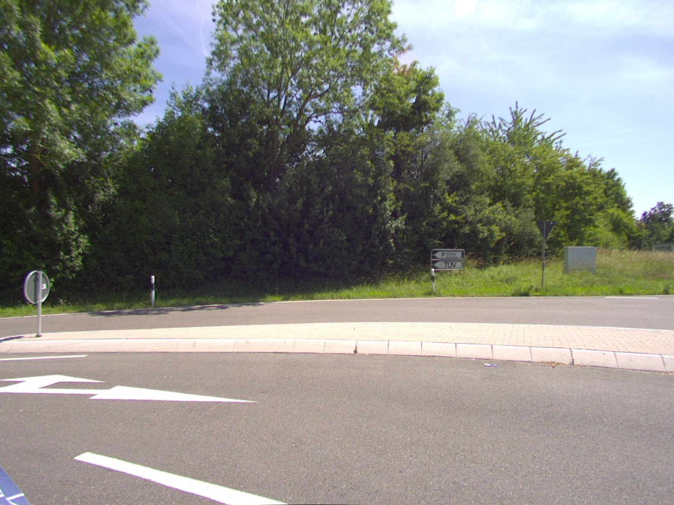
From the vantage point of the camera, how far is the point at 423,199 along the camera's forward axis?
69.5 ft

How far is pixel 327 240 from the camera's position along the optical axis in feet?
60.8

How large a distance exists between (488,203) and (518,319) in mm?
13537

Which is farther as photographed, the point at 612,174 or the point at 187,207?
the point at 612,174

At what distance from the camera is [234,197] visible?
19.9 m

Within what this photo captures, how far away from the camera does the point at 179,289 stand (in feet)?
56.0

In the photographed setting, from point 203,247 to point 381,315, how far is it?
354 inches

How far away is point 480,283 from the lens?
19.0 m

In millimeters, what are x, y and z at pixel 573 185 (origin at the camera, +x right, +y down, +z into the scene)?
(14813, -4063, 27191)

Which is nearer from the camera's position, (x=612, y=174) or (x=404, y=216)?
(x=404, y=216)

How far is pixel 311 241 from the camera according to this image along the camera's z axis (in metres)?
18.4

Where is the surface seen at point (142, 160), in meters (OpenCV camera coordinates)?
(-8.01, -3.65, 16.84)

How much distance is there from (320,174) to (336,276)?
469 centimetres

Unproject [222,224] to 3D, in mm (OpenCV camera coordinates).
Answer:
(-4873, -1171, 17608)

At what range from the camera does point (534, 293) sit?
635 inches

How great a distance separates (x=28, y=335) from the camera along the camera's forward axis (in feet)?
29.0

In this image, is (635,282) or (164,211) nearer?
(164,211)

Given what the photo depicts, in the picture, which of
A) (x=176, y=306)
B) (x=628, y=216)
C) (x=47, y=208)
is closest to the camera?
(x=176, y=306)

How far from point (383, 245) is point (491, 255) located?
6338 millimetres

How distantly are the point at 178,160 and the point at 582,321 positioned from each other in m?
15.2

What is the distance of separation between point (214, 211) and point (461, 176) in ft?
41.9

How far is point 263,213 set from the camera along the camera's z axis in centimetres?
1791

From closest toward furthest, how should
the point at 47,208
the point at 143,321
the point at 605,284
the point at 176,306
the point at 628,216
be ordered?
the point at 143,321 < the point at 176,306 < the point at 47,208 < the point at 605,284 < the point at 628,216
